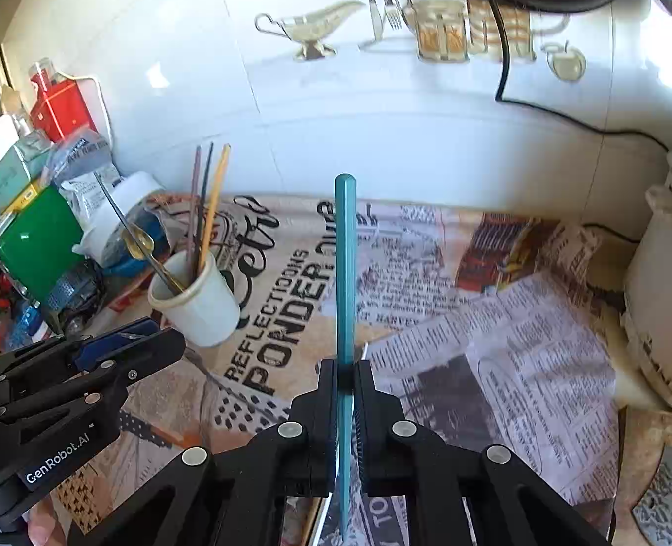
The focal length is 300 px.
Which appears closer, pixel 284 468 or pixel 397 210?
pixel 284 468

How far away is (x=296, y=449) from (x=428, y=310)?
0.281 meters

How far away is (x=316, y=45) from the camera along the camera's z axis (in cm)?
27.8

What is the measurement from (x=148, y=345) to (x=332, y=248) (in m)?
0.322

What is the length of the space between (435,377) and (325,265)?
0.681 feet

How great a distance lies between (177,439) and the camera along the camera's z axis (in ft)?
0.865

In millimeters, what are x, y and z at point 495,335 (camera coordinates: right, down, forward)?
(169, 64, 286)

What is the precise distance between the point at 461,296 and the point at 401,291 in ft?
0.234

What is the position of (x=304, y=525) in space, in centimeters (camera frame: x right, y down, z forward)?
(-2.8, 21.1, 19.1)

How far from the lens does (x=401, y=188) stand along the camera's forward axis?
389mm

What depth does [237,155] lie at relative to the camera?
0.432 m

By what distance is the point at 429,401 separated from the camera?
0.253m

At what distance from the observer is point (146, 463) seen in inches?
9.60

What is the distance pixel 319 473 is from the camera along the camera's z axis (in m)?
0.063

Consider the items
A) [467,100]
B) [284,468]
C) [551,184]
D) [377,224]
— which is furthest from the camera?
[377,224]

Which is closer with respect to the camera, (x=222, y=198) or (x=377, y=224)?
(x=377, y=224)

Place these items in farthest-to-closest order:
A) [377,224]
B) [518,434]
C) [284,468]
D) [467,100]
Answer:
[377,224] > [467,100] > [518,434] > [284,468]

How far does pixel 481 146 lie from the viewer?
1.000 ft

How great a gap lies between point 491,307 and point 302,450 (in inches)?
11.96

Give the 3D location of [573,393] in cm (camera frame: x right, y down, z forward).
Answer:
(23.6, 11.5, 21.5)

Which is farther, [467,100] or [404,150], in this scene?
[404,150]

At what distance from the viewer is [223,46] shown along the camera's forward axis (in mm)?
297

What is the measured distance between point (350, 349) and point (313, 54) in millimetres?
336
